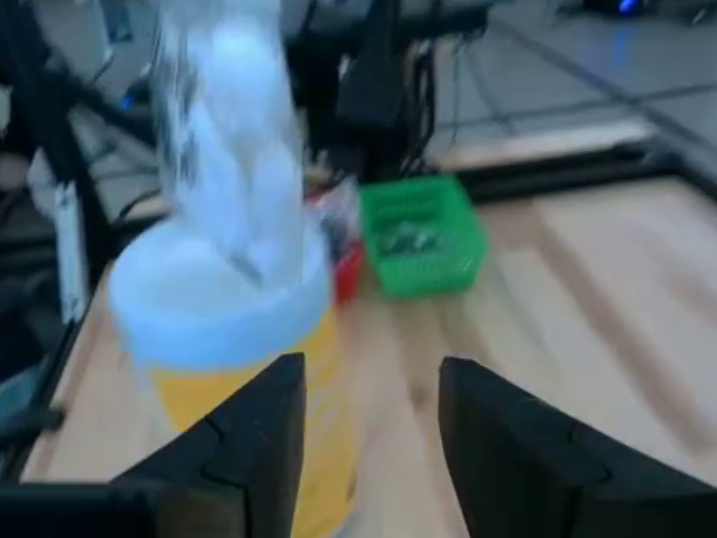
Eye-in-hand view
**What is the depth value of point 339,251? Report lengths in centimeters. No need to be exact. Spell it out.**
fifty-four centimetres

**If I'm looking through this camera, how far away is point 382,93? Report lengths in centimeters. No need to be exact. Spell it out.**
fifty-nine centimetres

**what's the real distance point 82,396 to point 490,216
Report lengths in centimeters. No need to be exact. Spell it out.**
forty-nine centimetres

**Say which is nearer to the lens: point 440,327 or point 490,216.**
point 440,327

**Depth difference? point 7,244 vs. point 82,396. Report lengths in centimeters. No need to be exact. Spell it out.**
twenty-one centimetres

**Is point 55,90 in excess of 100 centimetres from the lens? Write 1 for yes and 0 for no.**
0

**Please determine how far apart point 55,90 and point 382,93 are. Report lengths in centimeters. No need to be exact. Spell it out.**
thirty-four centimetres

